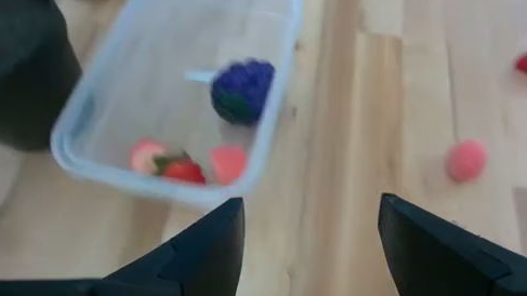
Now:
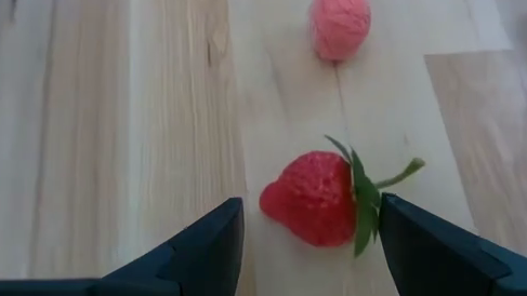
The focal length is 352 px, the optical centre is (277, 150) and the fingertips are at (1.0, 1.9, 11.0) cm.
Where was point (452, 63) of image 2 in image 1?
out of view
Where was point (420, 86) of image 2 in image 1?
[507, 204]
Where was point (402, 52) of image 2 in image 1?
[499, 182]
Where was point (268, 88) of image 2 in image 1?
[420, 187]
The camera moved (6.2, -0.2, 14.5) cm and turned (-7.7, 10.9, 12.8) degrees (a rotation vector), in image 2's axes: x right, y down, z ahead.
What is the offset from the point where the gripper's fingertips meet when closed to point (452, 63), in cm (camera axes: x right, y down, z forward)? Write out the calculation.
Match in image 1: out of view, so can't triangulate
Depth by eye ≈ 16.2 cm
Right of the camera ≈ 8.2 cm
Down from the camera ≈ -4.1 cm
From the fingertips = (right, down, depth) - fingertips = (8.2, -4.1, 16.2) - (1.0, 1.9, 11.0) = (7.2, -6.0, 5.2) cm
Between the fingers? no
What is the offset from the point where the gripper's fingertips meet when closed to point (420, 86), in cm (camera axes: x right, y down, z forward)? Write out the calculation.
Match in image 1: (507, 204)
Lens distortion: small
With the camera's turn undone = (507, 204) rotated by (7.7, -10.9, -12.8) degrees = (422, 114)
Shift in y = 114 - 86 = 28 px
Pixels from centre = 114 - 150 = -36 px
Depth = (focal length · move down - pixels from centre · move ahead) / shift = (352 · (-0.2) - (-36) · 14.5) / 28 = (-70.4 - (-522)) / 28 = 451.6 / 28 = 16.1 cm
Right of the camera = (x - centre x) · depth / focal length = (420 - 277) · 16.1 / 352 = 6.5 cm
Down from the camera = (y - centre y) · depth / focal length = (86 - 150) · 16.1 / 352 = -2.9 cm
From the fingertips = (right, down, depth) - fingertips = (6.5, -2.9, 16.1) - (1.0, 1.9, 11.0) = (5.5, -4.8, 5.1) cm
Between the fingers? no
